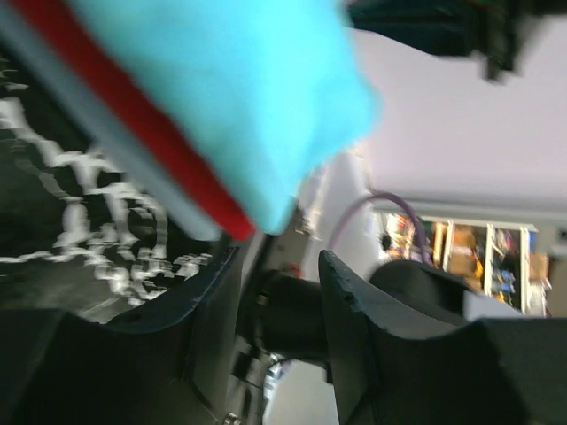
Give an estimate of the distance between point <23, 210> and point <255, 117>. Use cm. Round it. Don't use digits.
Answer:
nine centimetres
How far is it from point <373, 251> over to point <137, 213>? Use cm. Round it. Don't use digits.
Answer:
fifty-six centimetres
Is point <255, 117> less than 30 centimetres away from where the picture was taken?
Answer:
yes
